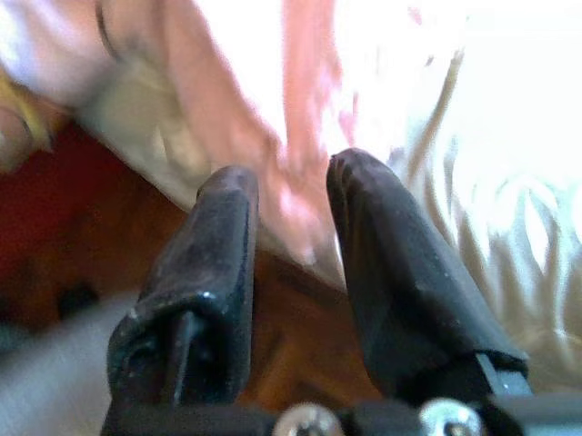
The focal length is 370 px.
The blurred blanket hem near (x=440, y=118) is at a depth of 24.5 centimeters.
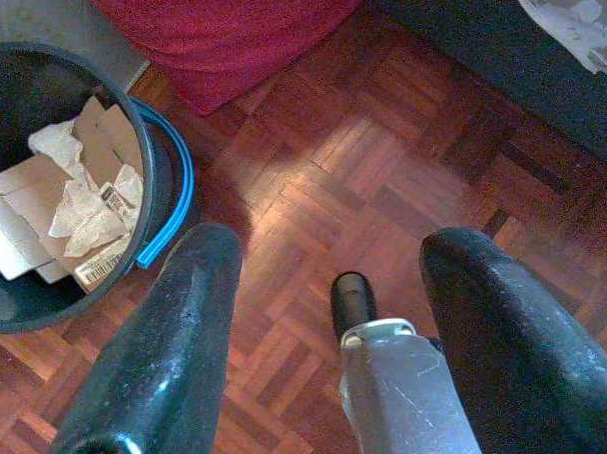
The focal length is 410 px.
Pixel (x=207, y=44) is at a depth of 50.8 centimeters.
